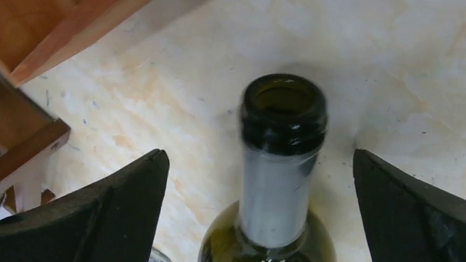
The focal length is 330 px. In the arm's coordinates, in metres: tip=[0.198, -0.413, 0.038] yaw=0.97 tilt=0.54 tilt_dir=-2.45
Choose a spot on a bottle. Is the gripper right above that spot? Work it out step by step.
Bottle: pixel (267, 257)
Spot straight below the gripper: (283, 127)
Offset right in the picture: about 0.019 m, after correcting for the viewing angle (in raw pixels, the point is left of the landing spot)
Offset up in the picture: about -0.027 m
Picture right, in the arm's axes = (cos(yaw), sin(yaw)) = (cos(0.97), sin(0.97)) = (0.565, 0.825)
Picture up, in the arm's axes = (-sin(yaw), cos(yaw)) = (-0.825, 0.565)
Move = offset right * picture right + offset up * picture up = 0.019 * (0.565, 0.825) + (-0.027) * (-0.825, 0.565) = (0.033, 0.000) m
Target = tip + move = (0.198, -0.413) + (0.033, 0.000) = (0.231, -0.413) m
Distance to move = sqrt(0.033^2 + 0.000^2) = 0.033 m
Lined up (within 0.02 m)? 0.033 >= 0.02, so no
